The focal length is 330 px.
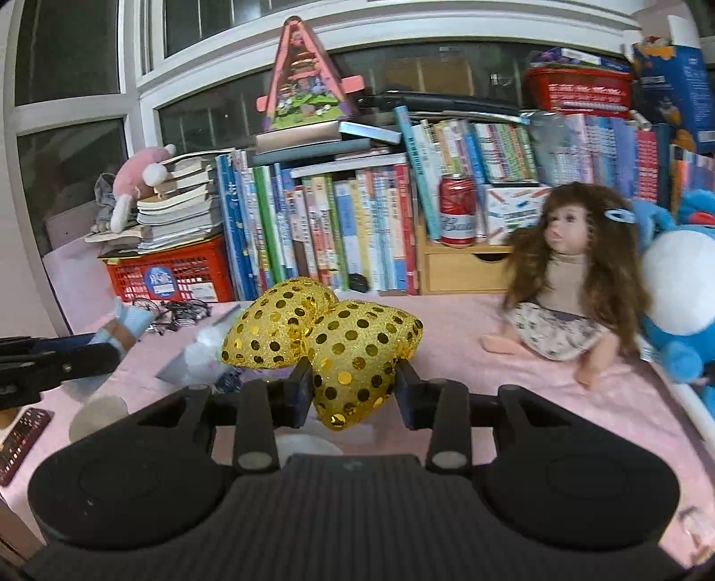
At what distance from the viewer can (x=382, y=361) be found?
135 mm

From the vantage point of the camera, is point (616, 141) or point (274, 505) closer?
point (274, 505)

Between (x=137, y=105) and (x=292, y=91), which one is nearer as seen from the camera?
(x=292, y=91)

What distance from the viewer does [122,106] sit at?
666 mm

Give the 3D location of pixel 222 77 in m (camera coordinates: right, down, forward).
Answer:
(-0.326, -0.516, 0.664)

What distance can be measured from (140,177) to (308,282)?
616 millimetres

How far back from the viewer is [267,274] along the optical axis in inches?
25.13

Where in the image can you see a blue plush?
(679, 304)

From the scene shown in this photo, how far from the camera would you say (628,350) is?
0.301 metres

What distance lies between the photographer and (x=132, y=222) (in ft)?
1.919

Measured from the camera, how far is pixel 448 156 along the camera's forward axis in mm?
537

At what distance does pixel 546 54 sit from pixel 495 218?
1.045 ft

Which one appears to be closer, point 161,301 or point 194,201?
point 194,201

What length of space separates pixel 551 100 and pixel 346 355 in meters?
0.591

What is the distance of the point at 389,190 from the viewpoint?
0.556 meters

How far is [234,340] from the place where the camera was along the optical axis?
0.168m

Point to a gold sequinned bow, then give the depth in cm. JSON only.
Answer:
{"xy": [352, 352], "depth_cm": 13.5}

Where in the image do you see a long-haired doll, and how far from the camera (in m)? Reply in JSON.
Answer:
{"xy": [568, 294], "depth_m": 0.363}

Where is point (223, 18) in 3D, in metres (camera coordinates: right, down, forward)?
(-0.377, -0.768, 0.671)
